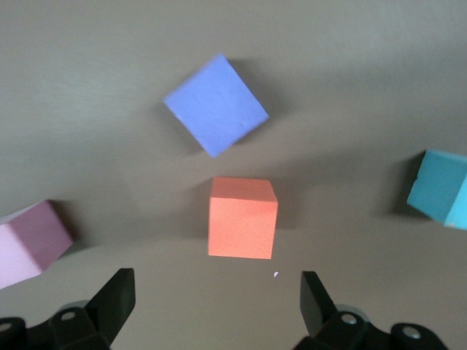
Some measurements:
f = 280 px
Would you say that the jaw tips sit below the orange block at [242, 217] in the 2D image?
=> Yes.
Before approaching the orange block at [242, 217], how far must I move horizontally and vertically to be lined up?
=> Move the gripper 1.6 cm right and 1.9 cm up.
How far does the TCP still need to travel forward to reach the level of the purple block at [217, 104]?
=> It's 6.8 cm.
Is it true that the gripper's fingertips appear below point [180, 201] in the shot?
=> Yes.
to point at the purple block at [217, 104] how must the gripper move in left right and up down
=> Correction is 0.5 cm left and 11.5 cm up.
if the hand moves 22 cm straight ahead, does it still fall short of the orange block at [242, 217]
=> No.
